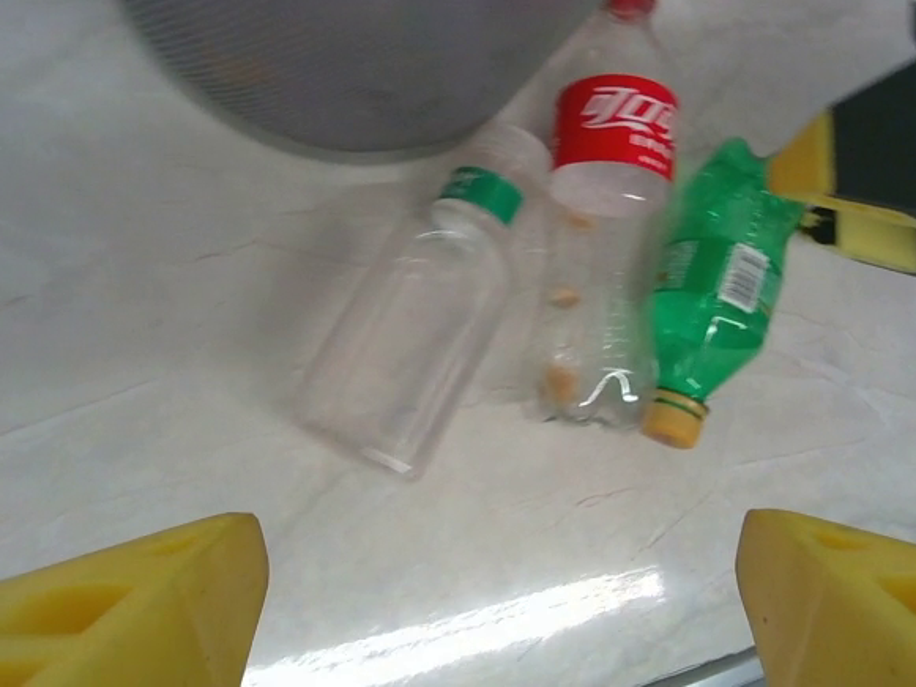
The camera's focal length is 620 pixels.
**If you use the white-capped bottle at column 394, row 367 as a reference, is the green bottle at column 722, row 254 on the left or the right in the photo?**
right

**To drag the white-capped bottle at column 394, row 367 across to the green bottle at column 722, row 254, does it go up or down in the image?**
up

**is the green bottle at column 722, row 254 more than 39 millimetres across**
yes

